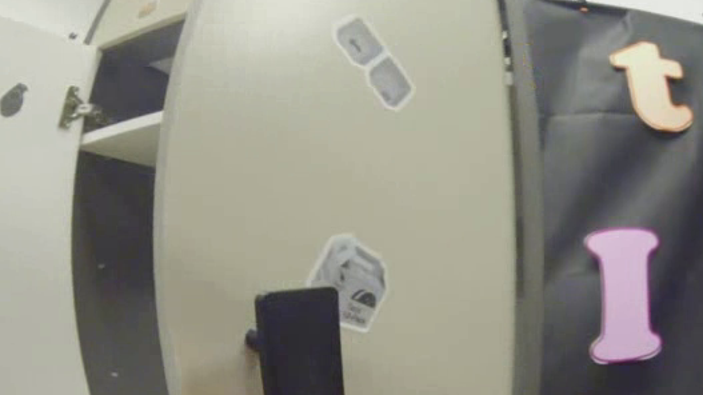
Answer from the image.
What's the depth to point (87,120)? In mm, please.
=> Point (87,120) sits about 485 millimeters away.
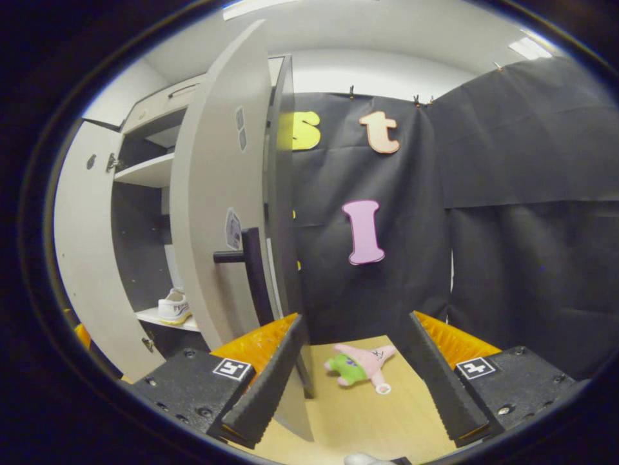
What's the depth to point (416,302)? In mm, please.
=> Point (416,302) sits about 910 millimeters away.
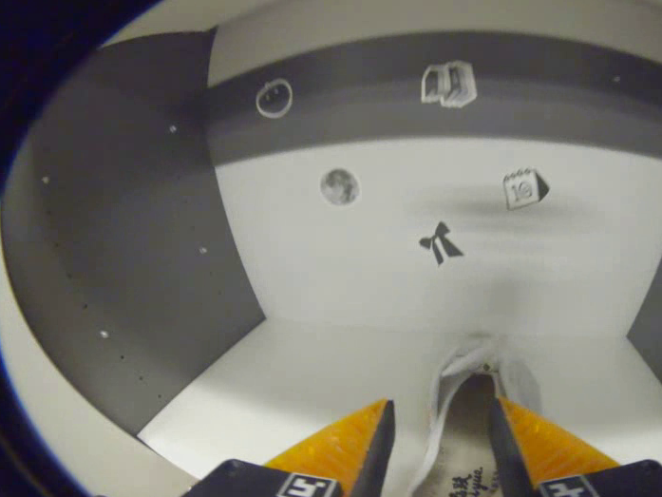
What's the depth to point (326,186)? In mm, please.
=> Point (326,186) sits about 298 millimeters away.
